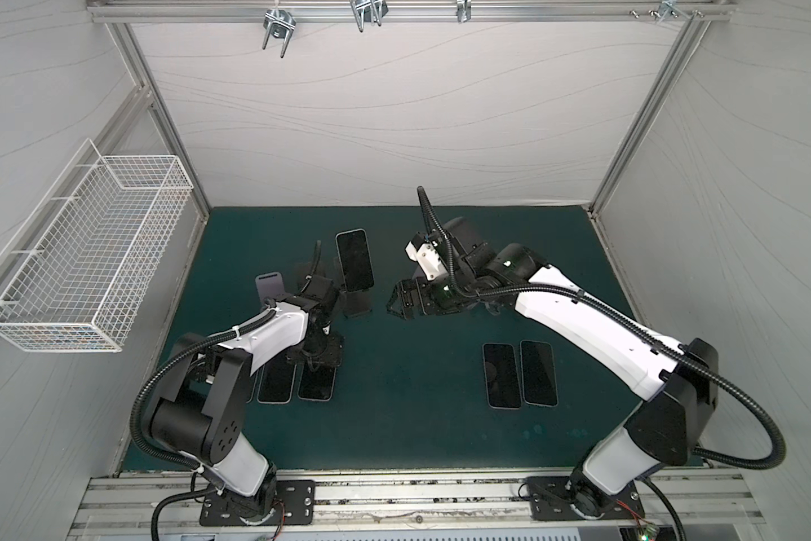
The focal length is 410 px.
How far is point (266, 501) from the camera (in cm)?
67.6
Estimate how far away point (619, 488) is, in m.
0.62
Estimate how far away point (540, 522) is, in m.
0.74
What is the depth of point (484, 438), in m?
0.83
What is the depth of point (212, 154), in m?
1.11
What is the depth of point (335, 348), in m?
0.83
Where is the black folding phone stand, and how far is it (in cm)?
(309, 271), 95.7 cm
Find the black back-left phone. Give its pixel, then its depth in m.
(354, 249), 0.950 m
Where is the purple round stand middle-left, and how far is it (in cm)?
(269, 285), 94.7 cm
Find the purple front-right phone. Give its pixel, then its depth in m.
(500, 361), 0.922 m
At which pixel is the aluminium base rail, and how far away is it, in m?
(110, 505), 0.759 m
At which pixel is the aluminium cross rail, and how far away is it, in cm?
(119, 11), 81.0 cm
